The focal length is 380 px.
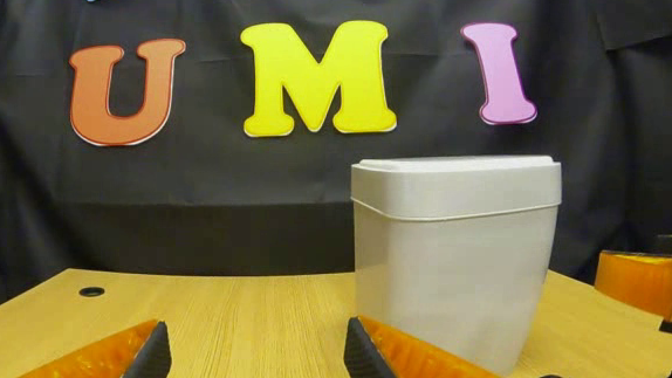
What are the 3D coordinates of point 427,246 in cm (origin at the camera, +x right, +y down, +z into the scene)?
(7.5, 5.2, 29.2)

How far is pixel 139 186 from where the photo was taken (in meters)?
0.70

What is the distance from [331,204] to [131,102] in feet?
1.62

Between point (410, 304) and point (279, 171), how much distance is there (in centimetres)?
51.4

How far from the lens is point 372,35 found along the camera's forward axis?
792mm

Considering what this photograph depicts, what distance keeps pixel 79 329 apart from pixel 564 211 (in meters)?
1.04

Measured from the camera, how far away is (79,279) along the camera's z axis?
617 millimetres

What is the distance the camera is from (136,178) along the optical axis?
0.69 metres

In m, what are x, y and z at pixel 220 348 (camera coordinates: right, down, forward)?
(-0.142, 0.241, 0.435)

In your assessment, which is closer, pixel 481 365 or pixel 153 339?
pixel 153 339

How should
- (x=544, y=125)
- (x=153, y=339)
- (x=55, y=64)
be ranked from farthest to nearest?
(x=544, y=125) → (x=55, y=64) → (x=153, y=339)

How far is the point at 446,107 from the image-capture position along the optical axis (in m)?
0.80

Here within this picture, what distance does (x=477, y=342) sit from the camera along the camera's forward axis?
12.37 inches

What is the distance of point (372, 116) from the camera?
2.595ft

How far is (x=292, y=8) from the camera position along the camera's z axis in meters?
0.76

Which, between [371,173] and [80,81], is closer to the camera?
[371,173]

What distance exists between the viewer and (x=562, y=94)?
84.0 cm

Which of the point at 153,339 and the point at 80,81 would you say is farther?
the point at 80,81

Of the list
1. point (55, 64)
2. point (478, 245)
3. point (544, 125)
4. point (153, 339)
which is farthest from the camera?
point (544, 125)

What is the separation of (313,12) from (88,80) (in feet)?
1.78

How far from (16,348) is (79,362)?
43.7 cm

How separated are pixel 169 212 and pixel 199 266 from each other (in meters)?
0.14

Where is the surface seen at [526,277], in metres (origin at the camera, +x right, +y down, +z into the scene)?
(0.183, 0.095, 0.313)
